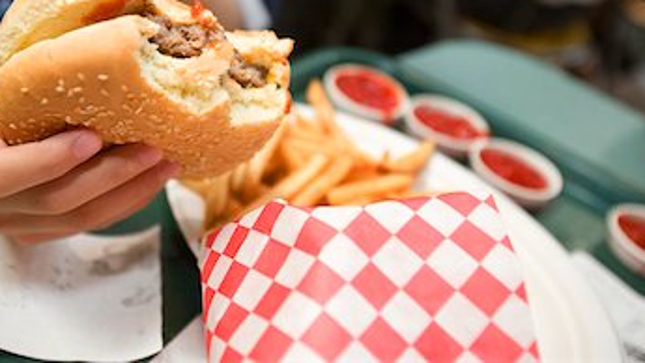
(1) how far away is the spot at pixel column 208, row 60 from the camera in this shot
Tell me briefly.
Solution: It's roughly 44.8 cm from the lens.
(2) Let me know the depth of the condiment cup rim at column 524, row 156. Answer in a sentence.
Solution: The camera is 64.4 cm from the condiment cup rim at column 524, row 156.
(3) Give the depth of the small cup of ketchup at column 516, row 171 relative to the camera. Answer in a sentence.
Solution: The camera is 62.7 cm from the small cup of ketchup at column 516, row 171.
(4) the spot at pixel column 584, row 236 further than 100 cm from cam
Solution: no
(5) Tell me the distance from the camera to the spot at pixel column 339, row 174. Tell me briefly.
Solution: Somewhere near 55.5 cm.
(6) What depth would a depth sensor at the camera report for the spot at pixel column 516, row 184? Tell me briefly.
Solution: Close to 61.4 cm.
